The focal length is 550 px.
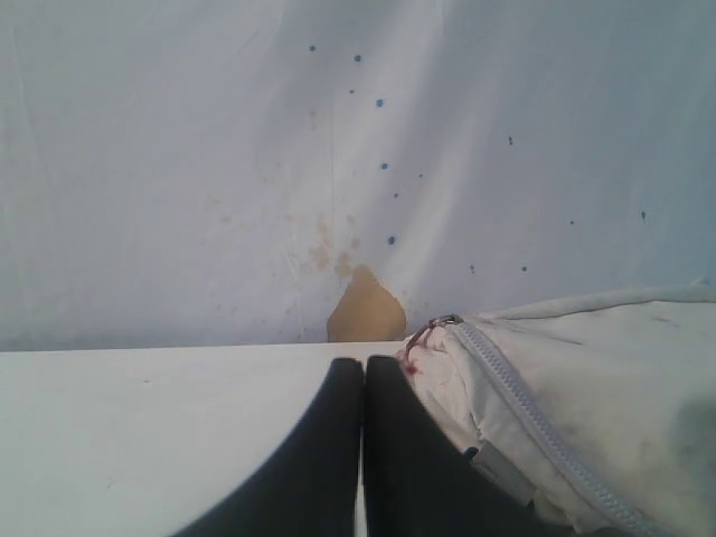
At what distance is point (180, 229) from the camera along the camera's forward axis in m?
0.76

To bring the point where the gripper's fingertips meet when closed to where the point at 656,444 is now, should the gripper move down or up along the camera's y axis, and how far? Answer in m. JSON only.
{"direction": "down", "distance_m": 0.081}

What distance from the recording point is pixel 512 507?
0.07m

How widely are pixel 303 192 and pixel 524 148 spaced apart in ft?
0.98

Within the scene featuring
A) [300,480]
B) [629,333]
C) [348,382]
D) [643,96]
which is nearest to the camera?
[300,480]

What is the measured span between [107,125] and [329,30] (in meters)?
0.31

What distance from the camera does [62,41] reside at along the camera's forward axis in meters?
0.69

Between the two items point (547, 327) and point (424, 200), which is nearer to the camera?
point (547, 327)

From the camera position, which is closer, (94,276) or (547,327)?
(547,327)

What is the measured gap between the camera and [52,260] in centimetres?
77.0

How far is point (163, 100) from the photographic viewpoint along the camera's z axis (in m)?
0.71

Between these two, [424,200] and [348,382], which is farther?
[424,200]

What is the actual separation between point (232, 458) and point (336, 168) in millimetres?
386

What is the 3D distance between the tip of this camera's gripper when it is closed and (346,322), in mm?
686

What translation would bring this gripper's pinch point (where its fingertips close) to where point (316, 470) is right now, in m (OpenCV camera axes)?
(-0.007, -0.002, -0.046)

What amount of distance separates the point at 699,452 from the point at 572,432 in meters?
0.07

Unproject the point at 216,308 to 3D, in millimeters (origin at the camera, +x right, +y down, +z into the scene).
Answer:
(-201, 92, 793)

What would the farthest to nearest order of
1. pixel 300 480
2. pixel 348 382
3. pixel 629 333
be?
pixel 629 333 > pixel 348 382 > pixel 300 480

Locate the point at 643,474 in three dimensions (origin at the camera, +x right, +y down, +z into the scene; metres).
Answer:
(0.160, 0.129, 0.310)

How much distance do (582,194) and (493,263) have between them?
0.15m

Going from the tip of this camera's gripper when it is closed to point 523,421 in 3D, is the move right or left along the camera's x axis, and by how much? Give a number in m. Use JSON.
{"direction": "right", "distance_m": 0.097}

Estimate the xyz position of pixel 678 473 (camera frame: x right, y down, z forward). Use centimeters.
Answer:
(17.7, 12.6, 30.6)

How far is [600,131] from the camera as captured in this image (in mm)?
724

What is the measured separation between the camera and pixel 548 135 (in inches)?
28.55

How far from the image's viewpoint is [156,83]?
2.305ft

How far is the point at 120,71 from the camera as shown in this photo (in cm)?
69.8

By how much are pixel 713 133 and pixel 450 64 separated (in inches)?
14.06
